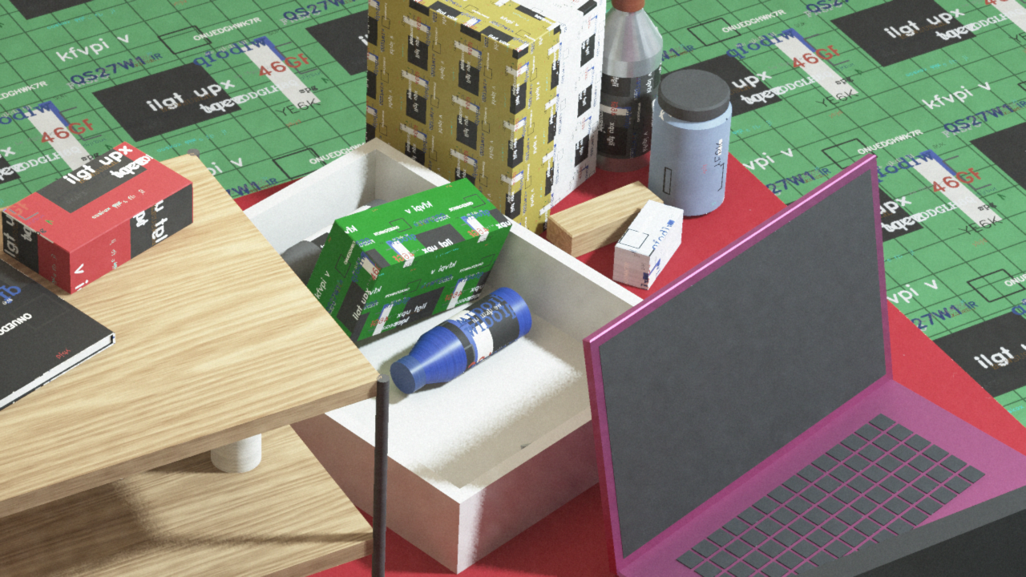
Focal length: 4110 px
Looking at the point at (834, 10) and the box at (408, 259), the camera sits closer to the box at (408, 259).
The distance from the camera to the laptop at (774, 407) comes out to 3.4 m.
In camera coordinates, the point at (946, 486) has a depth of 3.4 m.
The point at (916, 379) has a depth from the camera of 3.5 m.
